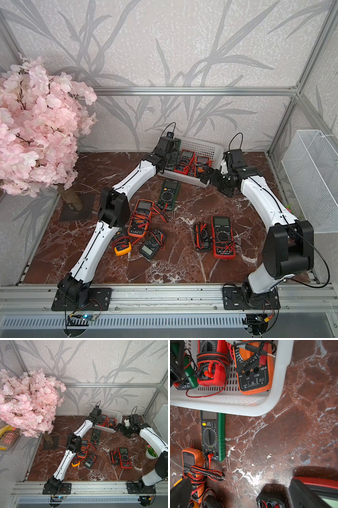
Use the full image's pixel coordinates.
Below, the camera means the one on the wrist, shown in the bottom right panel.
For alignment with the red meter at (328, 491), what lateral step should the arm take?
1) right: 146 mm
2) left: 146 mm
1
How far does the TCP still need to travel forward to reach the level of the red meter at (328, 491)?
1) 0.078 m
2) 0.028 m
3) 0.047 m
3
